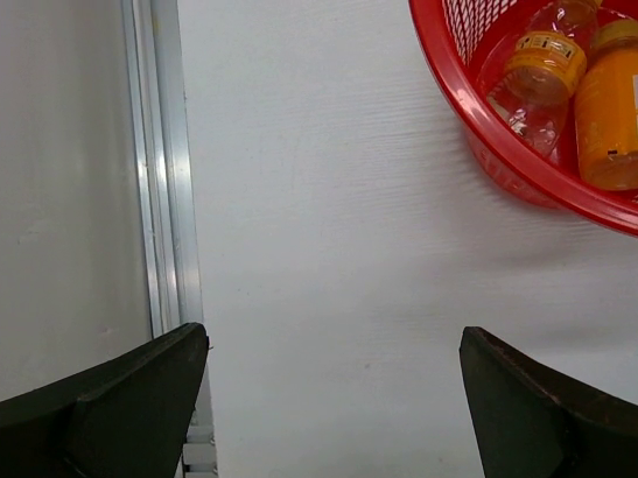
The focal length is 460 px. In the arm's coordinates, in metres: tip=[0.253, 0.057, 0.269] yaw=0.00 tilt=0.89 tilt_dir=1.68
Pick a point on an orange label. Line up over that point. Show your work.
Orange label: pixel (540, 49)
Where the gripper would land: (384, 302)
Offset right in the picture ≈ 0.117 m
Offset up in the picture ≈ 0.184 m
Picture right, in the arm's axes = (cos(yaw), sin(yaw)) = (cos(0.00), sin(0.00)) = (1.000, 0.000)
Picture up, in the arm's axes = (-sin(yaw), cos(yaw)) = (0.000, 1.000)
Move = offset right × picture right + offset up × picture up = 0.117 × (1.000, 0.000) + 0.184 × (0.000, 1.000) = (0.117, 0.184) m
New position = tip + move = (0.253, 0.057) + (0.117, 0.184) = (0.370, 0.241) m
Distance to move = √(0.117² + 0.184²) = 0.218 m
Lined up before the move (within 0.02 m)? 0.218 ≥ 0.02, so no
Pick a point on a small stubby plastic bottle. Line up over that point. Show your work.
Small stubby plastic bottle: pixel (624, 107)
Where the gripper would land: (384, 302)
Offset right in the picture ≈ 0.168 m
Offset up in the picture ≈ 0.135 m
Picture right, in the arm's axes = (cos(yaw), sin(yaw)) = (cos(0.00), sin(0.00)) = (1.000, 0.000)
Picture up, in the arm's axes = (-sin(yaw), cos(yaw)) = (0.000, 1.000)
Move = offset right × picture right + offset up × picture up = 0.168 × (1.000, 0.000) + 0.135 × (0.000, 1.000) = (0.168, 0.135) m
New position = tip + move = (0.253, 0.057) + (0.168, 0.135) = (0.421, 0.192) m
Distance to move = √(0.168² + 0.135²) = 0.216 m
Lined up before the move (within 0.02 m)? 0.216 ≥ 0.02, so no
